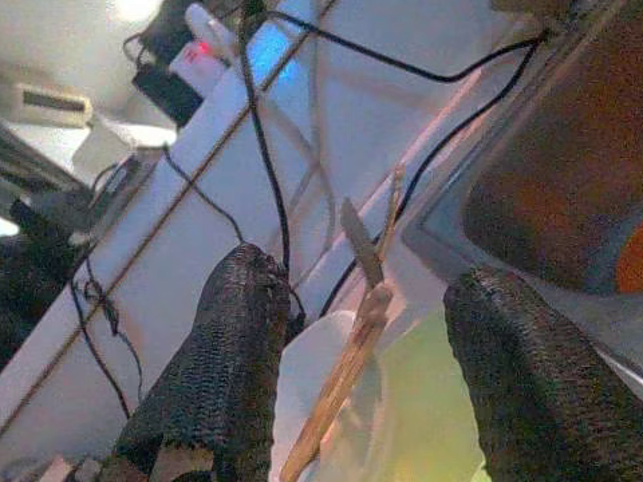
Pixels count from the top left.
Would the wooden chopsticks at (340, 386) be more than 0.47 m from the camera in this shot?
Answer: No.
